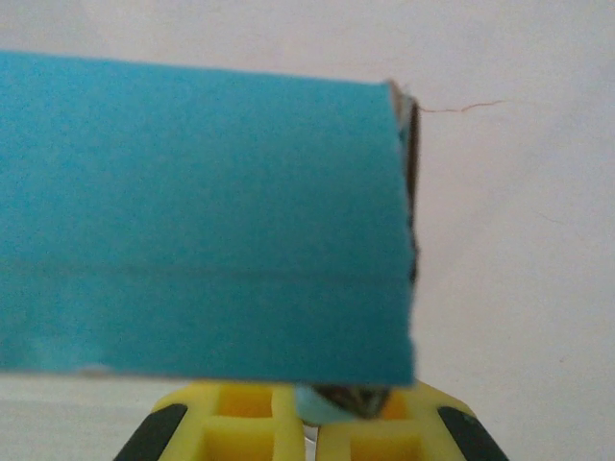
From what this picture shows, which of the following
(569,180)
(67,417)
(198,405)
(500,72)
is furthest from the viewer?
(500,72)

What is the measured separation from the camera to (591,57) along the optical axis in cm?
21.1

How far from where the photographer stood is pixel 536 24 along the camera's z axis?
221 millimetres

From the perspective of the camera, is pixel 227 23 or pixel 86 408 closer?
pixel 86 408

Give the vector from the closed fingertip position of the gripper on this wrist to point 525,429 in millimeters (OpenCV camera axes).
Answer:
(79, 39, 43)

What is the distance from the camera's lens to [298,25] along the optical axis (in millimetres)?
220

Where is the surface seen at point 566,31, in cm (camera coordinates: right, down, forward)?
(15.2, -11.7, 21.9)

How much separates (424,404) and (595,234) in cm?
15.3

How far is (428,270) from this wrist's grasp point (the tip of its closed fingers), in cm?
8.6

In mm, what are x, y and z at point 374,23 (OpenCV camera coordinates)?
(40, -122, 221)

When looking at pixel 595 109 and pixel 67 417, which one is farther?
pixel 595 109

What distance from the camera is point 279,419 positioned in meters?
0.061

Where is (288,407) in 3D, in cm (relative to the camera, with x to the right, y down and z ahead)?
(-0.3, 3.0, 6.4)

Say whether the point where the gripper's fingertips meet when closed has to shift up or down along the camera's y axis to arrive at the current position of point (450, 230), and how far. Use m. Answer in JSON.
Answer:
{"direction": "up", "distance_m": 0.034}

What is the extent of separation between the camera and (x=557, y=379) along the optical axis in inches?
5.66

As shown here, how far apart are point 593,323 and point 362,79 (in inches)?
6.14

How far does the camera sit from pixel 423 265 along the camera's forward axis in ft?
0.531

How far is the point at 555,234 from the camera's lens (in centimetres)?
16.8

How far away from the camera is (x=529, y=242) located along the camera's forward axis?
0.166 meters

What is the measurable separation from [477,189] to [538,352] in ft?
0.244

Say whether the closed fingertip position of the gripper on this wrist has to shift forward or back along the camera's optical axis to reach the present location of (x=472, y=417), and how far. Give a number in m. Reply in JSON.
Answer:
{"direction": "back", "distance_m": 0.033}

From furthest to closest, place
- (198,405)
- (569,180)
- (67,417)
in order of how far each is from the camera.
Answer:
(569,180) → (67,417) → (198,405)

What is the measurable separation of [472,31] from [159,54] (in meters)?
0.180

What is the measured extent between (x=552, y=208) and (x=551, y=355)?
67 mm

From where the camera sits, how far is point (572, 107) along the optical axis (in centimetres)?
19.7

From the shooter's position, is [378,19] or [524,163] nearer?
[524,163]

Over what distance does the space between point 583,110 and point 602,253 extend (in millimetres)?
80
